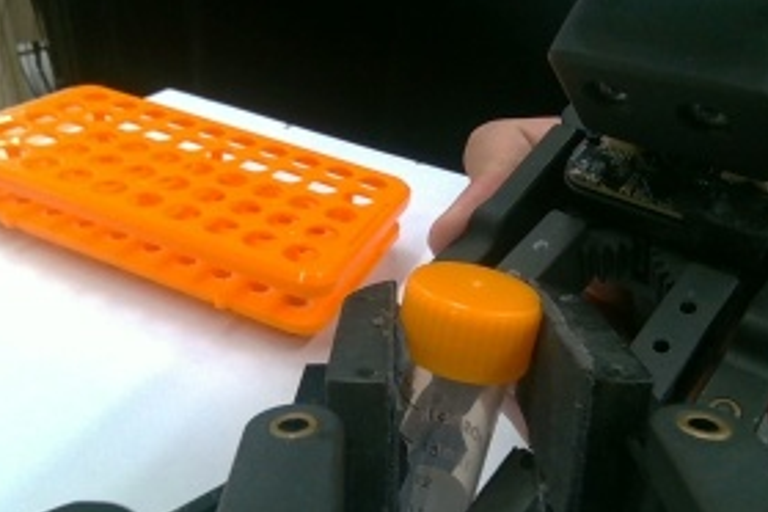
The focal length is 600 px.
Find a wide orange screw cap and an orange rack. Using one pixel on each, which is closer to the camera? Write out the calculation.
Wide orange screw cap: pixel (469, 309), depth ≈ 8.7 cm
Orange rack: pixel (246, 221), depth ≈ 30.1 cm
Compare the depths: 8.7 < 30.1
Answer: wide orange screw cap
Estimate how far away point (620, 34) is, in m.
0.096
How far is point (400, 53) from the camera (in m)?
1.017
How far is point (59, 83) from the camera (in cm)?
125.7
